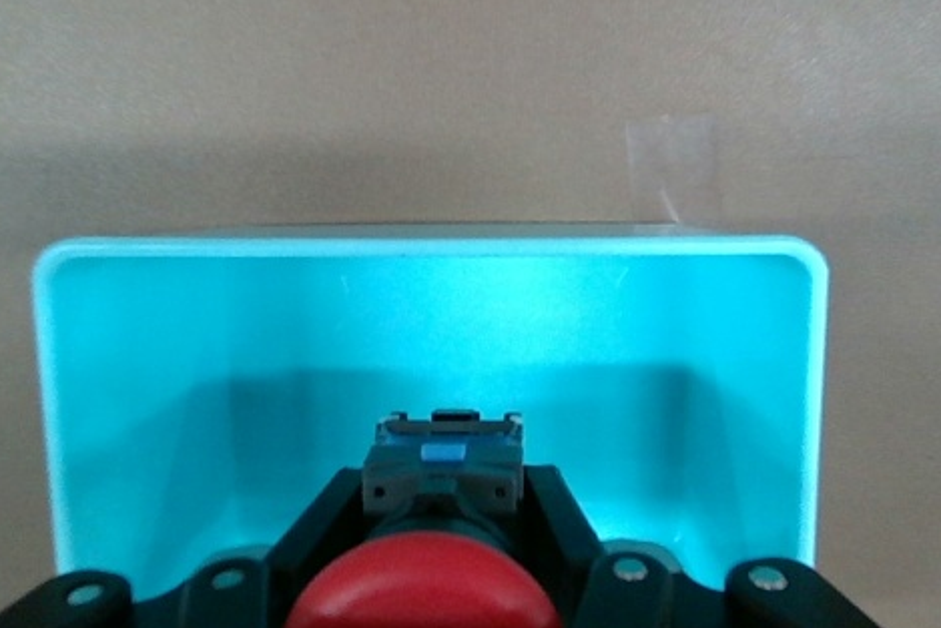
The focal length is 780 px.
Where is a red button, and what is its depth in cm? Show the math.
Pixel: (420, 614)
Endpoints: (293, 608), (552, 608)
Span in pixels = 552 - 293 = 259 px
Real span: about 3.4 cm
Depth = focal length * real span / span in pixels = 780 * 3.4 / 259 = 10.2 cm
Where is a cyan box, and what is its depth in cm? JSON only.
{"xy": [432, 324], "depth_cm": 20.9}
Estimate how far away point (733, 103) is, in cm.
20.4
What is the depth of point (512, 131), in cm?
20.4
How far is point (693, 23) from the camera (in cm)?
20.1
